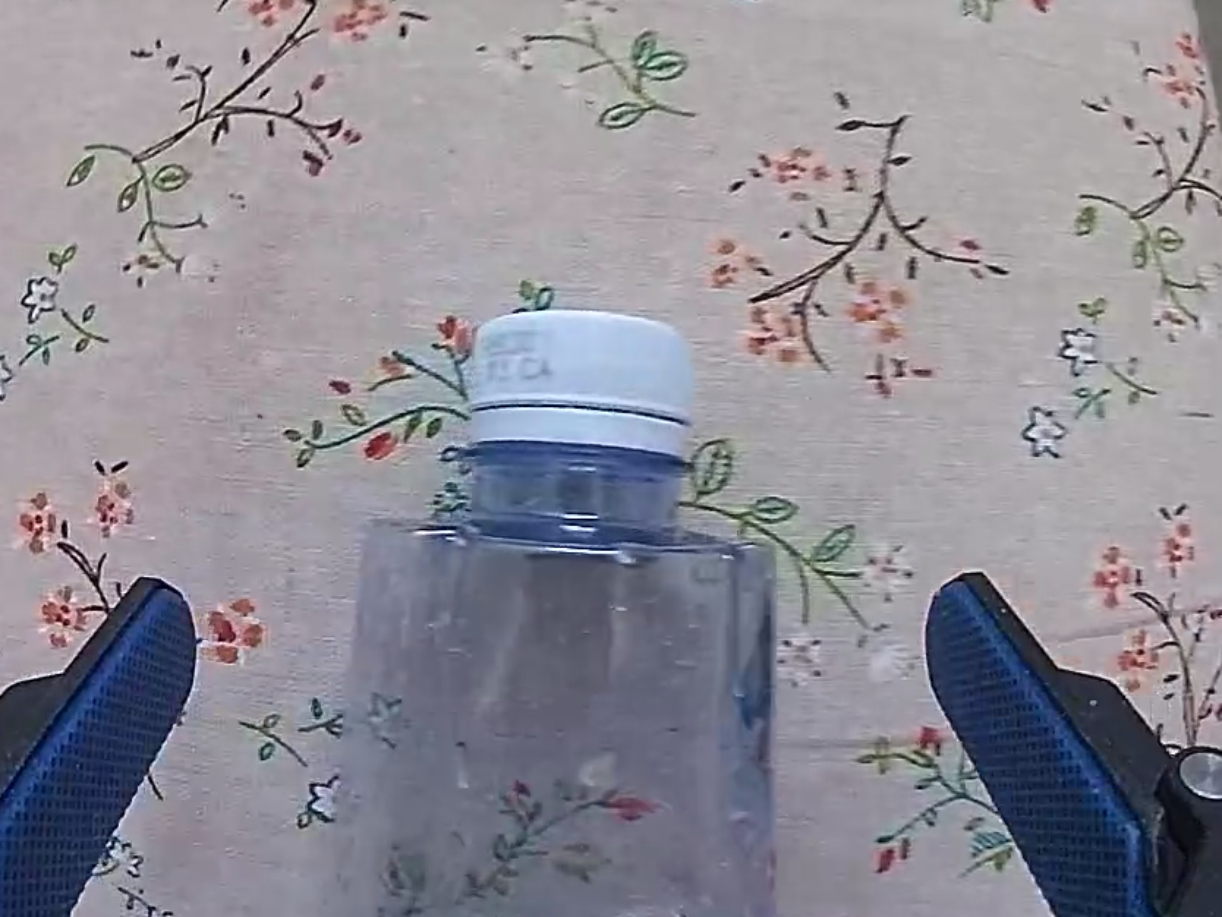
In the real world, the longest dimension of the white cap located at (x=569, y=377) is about 1.2 inches.
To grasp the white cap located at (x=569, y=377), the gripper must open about 0.7 inches.
